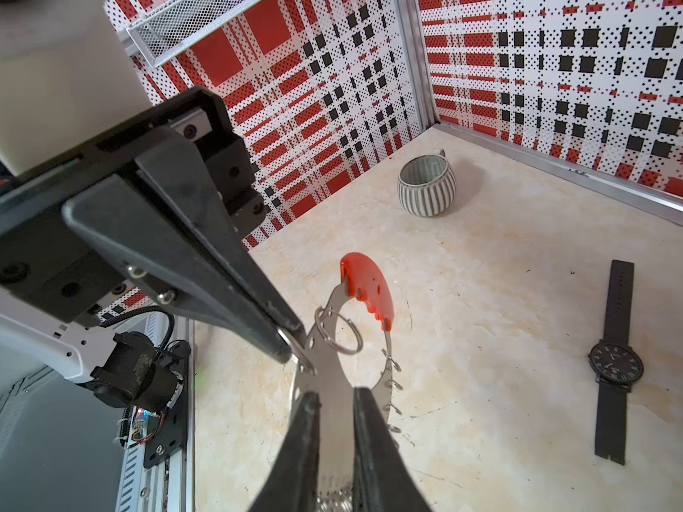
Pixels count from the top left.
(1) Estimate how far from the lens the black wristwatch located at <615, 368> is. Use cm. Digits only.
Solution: 29.2
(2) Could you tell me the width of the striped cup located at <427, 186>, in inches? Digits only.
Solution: 3.8
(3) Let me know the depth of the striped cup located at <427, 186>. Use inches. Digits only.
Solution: 18.9
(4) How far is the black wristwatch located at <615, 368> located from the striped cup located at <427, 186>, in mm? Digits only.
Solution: 312
